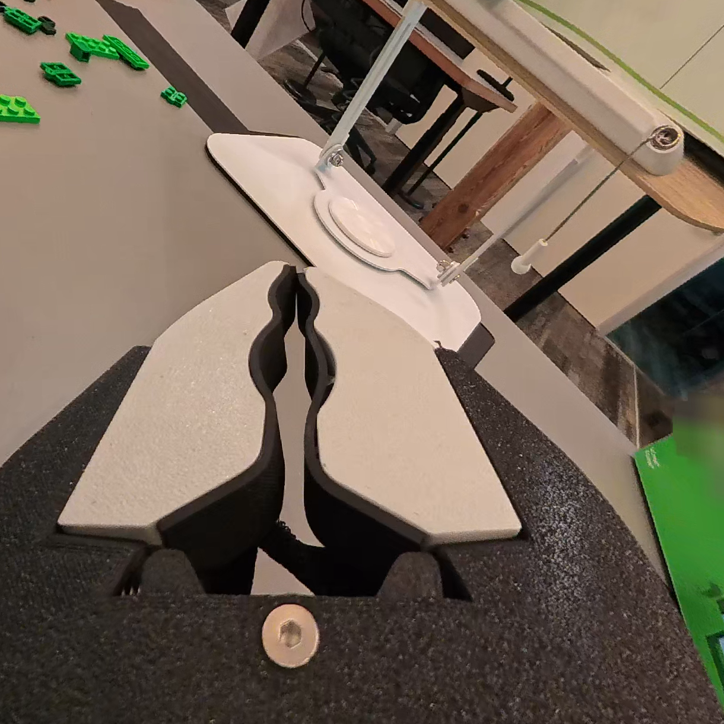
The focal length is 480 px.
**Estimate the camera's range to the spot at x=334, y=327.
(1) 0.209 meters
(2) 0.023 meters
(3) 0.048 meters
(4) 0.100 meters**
4

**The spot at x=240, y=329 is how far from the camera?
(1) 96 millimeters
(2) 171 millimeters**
1

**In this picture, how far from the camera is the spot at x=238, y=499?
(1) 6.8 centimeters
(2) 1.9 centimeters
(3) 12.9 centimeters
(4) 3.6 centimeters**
1

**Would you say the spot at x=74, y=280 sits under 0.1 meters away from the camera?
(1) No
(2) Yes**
1

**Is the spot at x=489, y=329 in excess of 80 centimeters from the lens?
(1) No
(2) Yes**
1

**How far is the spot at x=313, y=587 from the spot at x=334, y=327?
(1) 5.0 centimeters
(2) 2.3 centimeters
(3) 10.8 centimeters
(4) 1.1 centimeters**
3

